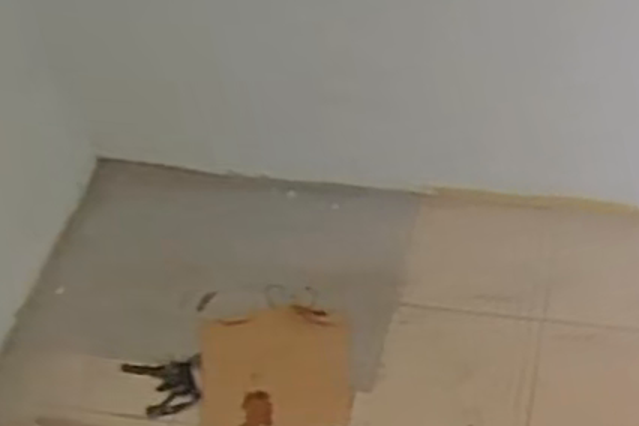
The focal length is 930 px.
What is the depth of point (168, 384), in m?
1.713
